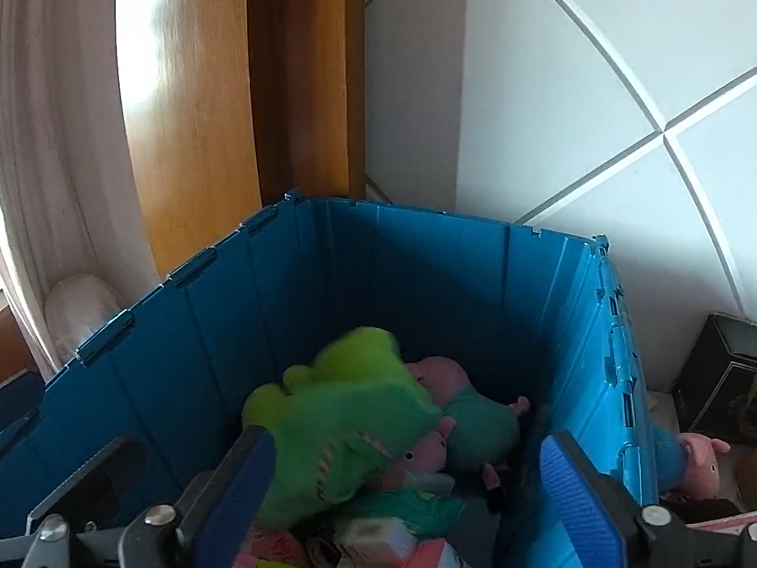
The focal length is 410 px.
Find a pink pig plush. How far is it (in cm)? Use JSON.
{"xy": [439, 373], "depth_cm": 53.9}
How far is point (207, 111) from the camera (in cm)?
46.8
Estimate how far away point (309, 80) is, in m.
0.454
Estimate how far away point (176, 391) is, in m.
0.339
